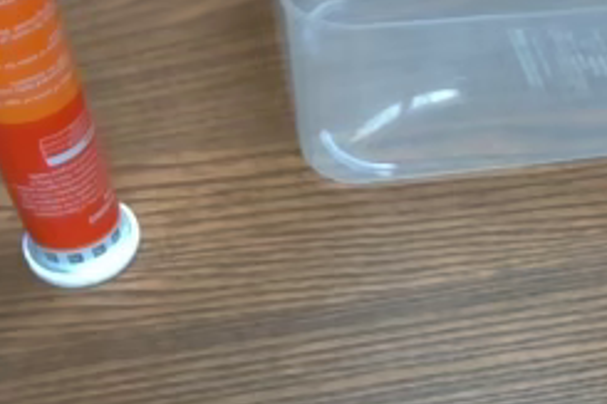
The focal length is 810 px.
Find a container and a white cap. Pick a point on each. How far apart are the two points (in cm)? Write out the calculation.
Container: at (543, 16), depth ≈ 22.3 cm
White cap: at (75, 268), depth ≈ 23.7 cm
Gap in the image plane ≈ 15.3 cm
Depth gap = 23.7 - 22.3 = 1.4 cm
Straight-line distance = √(gap in the image plane² + depth gap²) = √(15.3² + 1.4²) = 15.4 cm
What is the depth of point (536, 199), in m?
0.273
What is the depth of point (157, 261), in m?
0.249
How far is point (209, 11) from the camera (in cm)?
32.3
